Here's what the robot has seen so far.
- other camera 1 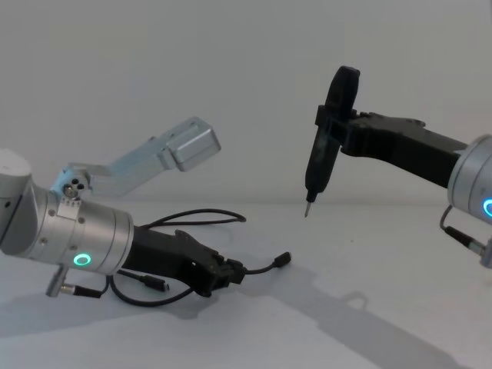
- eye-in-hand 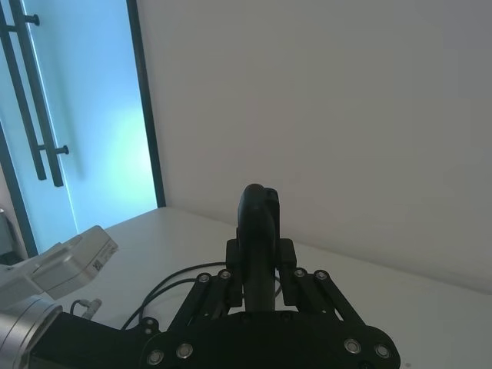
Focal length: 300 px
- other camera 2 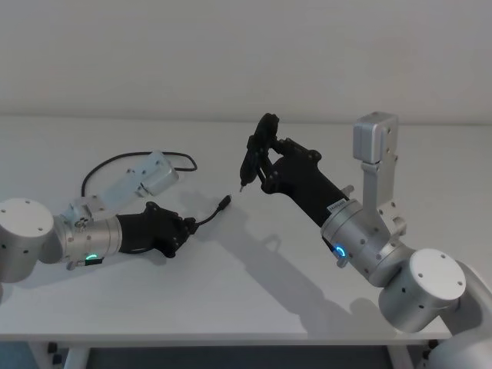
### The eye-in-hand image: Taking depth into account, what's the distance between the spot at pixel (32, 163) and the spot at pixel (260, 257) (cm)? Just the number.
128.0

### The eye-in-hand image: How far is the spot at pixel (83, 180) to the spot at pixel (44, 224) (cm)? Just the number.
35.6

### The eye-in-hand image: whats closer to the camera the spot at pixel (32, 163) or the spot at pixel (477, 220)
spot at pixel (477, 220)

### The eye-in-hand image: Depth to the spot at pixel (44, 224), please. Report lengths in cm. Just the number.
121.7

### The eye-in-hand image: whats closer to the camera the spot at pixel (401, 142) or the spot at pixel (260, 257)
spot at pixel (260, 257)

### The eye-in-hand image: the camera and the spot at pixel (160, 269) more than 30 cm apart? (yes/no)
yes

